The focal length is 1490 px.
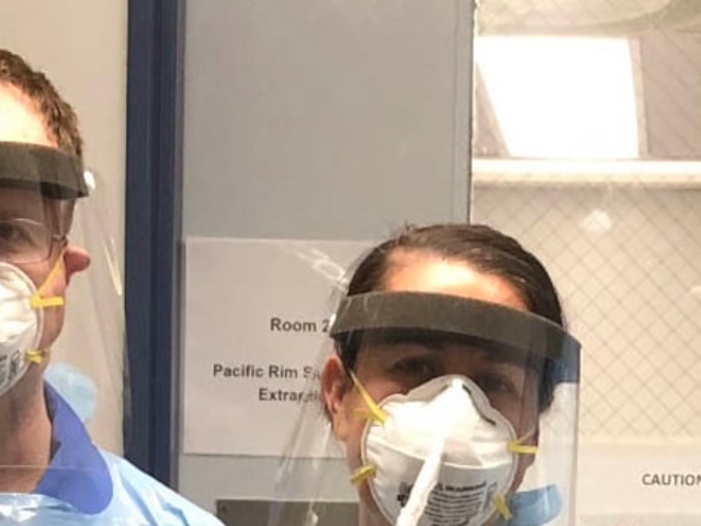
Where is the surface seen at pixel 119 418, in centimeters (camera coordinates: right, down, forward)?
(-27, 18, 177)

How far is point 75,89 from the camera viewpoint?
7.44 ft

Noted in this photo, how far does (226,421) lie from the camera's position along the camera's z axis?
220 centimetres

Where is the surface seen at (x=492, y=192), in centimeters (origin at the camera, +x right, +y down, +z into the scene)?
(21, -11, 224)

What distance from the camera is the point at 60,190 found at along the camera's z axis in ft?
4.79

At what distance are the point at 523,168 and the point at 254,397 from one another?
0.53 metres

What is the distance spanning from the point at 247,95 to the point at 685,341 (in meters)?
0.76

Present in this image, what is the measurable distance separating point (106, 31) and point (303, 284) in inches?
18.6

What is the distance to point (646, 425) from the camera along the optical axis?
7.13 ft

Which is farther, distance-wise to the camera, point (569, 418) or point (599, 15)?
point (599, 15)

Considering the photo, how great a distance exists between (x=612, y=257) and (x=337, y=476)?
93 centimetres

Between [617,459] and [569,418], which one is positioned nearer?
[569,418]

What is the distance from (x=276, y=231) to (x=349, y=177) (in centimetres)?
14

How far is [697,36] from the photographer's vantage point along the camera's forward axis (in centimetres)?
225

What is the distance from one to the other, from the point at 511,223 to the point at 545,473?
879 millimetres

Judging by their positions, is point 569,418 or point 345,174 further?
point 345,174

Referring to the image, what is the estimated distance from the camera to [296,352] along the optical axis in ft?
7.20

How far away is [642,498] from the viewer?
6.96 ft

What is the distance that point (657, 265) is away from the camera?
7.32 ft

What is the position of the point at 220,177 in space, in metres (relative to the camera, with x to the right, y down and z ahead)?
(-0.19, -0.13, 2.29)

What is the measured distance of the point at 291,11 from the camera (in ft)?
7.57
